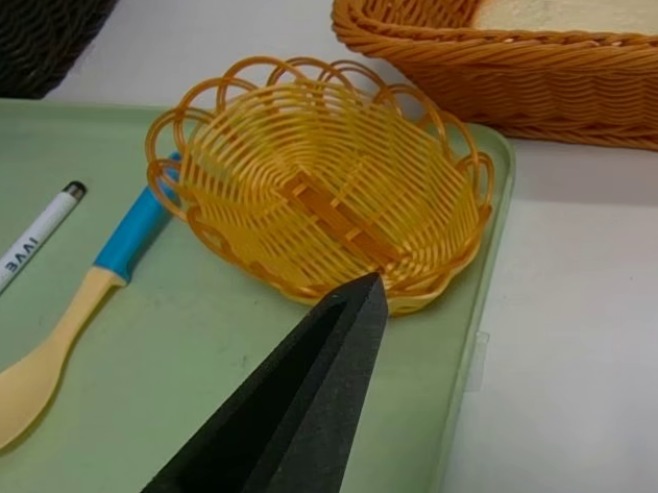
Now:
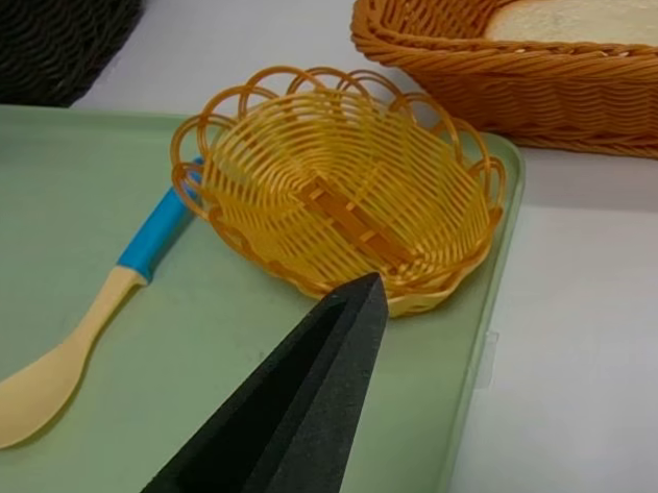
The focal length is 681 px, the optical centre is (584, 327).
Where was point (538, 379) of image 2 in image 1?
[530, 381]
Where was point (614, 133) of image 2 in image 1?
[607, 124]
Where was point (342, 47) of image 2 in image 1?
[323, 36]
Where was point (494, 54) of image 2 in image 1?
[482, 44]
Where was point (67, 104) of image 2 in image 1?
[39, 96]
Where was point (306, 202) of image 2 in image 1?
[288, 199]
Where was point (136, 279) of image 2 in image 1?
[113, 280]
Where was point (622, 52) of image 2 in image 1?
[614, 42]
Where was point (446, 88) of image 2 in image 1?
[432, 79]
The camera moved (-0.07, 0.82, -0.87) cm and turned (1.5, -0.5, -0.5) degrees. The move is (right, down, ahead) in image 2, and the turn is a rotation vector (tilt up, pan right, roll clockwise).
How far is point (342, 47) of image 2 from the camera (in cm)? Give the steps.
In image 1: (323, 36)
Lens distortion: small
With the camera's turn undone = (323, 36) rotated by (-1.5, 0.5, 0.5) degrees = (335, 56)
Disparity in y = 56 - 47 = 9 px, too small to triangulate
Estimated depth ≈ 46.4 cm
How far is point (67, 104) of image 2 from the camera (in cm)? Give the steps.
In image 1: (39, 96)
Lens distortion: too large to triangulate
Estimated depth ≈ 43.5 cm
